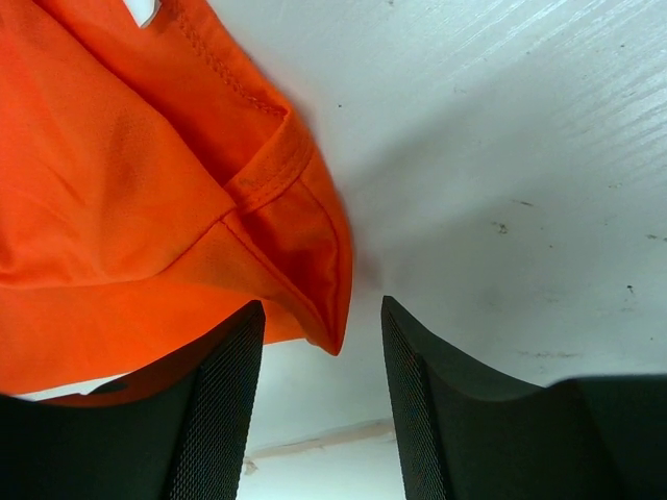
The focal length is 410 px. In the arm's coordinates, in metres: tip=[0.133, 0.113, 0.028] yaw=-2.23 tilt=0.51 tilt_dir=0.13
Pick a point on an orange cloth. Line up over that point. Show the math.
Orange cloth: at (168, 195)
Where the gripper would land: (328, 297)
Offset right in the image ≈ -0.063 m
Offset up in the image ≈ 0.035 m
Image right, in the arm's axes = (cos(yaw), sin(yaw)) = (cos(-2.23), sin(-2.23)) = (-0.612, -0.790)
Image up, in the arm's axes = (-sin(yaw), cos(yaw)) = (0.790, -0.612)
Move = offset right · image right + offset up · image up = -0.063 · (-0.612, -0.790) + 0.035 · (0.790, -0.612) = (0.066, 0.028) m
Goal = tip + move = (0.133, 0.113) + (0.066, 0.028) = (0.199, 0.141) m
Distance to move = √(0.066² + 0.028²) = 0.072 m
Lined up before the move (within 0.02 m)? 0.072 ≥ 0.02, so no
